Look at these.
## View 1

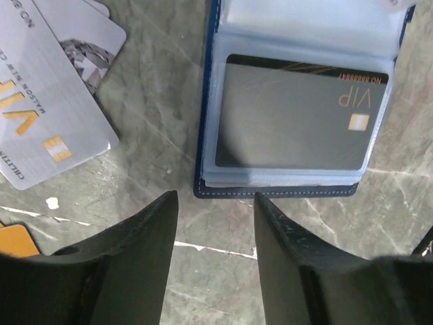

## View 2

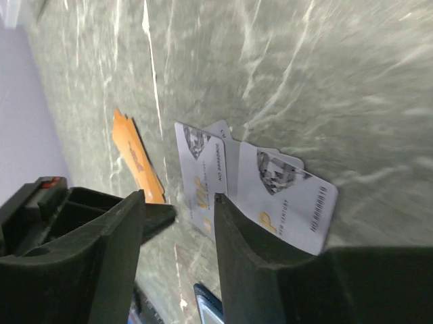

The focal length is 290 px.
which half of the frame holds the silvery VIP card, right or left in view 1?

left

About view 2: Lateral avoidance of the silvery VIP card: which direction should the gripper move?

left

